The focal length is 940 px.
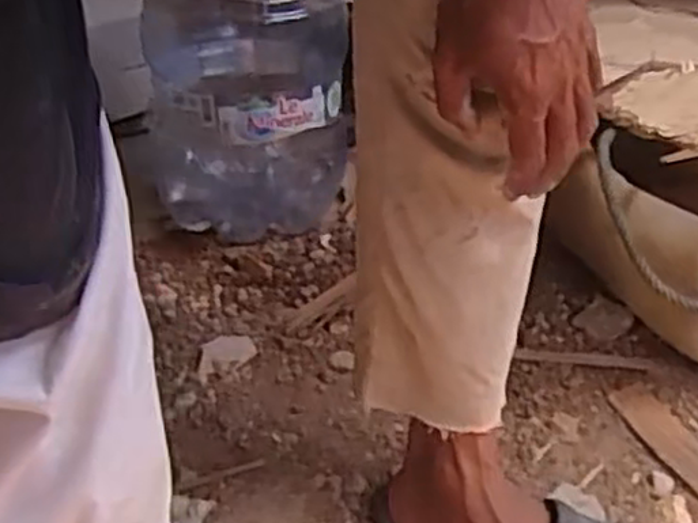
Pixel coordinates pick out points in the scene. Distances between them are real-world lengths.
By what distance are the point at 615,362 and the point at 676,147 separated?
24.6 centimetres

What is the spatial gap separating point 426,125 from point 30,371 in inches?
13.77

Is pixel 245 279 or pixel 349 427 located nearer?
pixel 349 427

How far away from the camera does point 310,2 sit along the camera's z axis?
1.10m

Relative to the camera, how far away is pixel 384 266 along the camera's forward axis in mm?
707

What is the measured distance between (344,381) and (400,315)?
28.5cm

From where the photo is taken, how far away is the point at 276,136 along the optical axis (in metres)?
1.08

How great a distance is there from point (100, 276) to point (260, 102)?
73.0 cm

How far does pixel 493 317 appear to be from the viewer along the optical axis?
693 mm

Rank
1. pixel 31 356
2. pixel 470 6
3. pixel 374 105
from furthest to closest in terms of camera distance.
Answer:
pixel 374 105 > pixel 470 6 > pixel 31 356

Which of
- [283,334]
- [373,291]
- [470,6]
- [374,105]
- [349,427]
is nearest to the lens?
[470,6]

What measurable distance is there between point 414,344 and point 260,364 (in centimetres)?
32.1

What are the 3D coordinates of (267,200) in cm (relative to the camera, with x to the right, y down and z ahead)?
(-10.5, -8.0, 122.1)

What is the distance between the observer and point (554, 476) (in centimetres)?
89.5

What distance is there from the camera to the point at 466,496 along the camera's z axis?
29.92 inches

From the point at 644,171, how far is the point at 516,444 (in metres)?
0.29

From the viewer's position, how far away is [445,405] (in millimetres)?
730

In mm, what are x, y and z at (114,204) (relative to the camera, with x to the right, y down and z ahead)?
(-92, -23, 373)

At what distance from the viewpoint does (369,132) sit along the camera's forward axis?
2.204ft

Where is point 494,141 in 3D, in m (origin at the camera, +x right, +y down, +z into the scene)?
(0.097, -0.080, 0.618)

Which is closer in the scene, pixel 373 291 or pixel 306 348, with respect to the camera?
pixel 373 291

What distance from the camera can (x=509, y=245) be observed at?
26.10 inches
